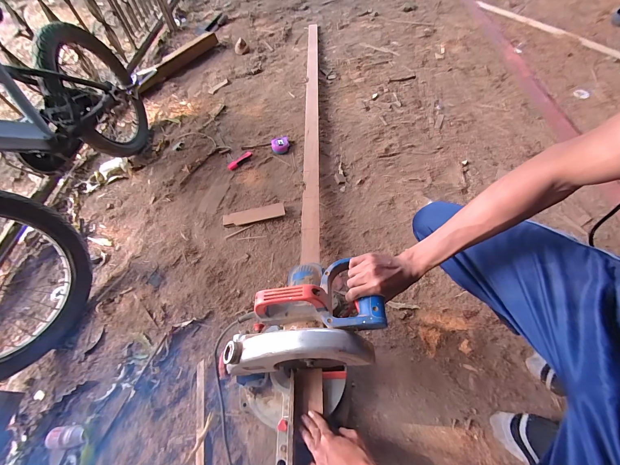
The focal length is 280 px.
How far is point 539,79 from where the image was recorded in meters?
1.176

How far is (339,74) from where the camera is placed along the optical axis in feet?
4.453

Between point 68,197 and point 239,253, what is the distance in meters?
0.771

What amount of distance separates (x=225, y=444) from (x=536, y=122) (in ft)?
4.690

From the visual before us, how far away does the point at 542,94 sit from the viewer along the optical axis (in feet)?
3.718

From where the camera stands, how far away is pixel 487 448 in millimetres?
537

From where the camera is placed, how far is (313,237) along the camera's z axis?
823 millimetres

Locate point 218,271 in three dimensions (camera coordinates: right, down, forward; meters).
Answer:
(-0.271, 0.115, 0.822)

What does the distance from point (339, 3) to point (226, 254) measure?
1878 millimetres

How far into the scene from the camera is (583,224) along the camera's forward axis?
0.838 m

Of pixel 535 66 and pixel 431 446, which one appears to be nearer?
pixel 431 446

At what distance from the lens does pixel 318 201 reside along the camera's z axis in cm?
90.3

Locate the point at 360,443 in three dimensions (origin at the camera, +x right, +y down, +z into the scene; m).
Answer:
(0.083, 0.347, 0.458)

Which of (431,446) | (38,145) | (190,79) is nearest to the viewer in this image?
(431,446)

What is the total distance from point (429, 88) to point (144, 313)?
1396 mm

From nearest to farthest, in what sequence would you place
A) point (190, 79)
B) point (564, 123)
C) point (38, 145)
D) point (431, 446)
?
1. point (431, 446)
2. point (38, 145)
3. point (564, 123)
4. point (190, 79)

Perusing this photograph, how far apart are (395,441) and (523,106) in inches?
49.87

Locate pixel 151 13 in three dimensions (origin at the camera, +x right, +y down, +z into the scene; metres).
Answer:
(-0.930, -1.285, 1.632)

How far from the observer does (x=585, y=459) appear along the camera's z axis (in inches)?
12.65

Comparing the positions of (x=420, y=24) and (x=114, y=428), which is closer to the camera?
(x=114, y=428)

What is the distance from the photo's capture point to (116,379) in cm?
66.5

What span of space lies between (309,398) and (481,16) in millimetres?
1992

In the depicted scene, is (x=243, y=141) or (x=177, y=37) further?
(x=177, y=37)
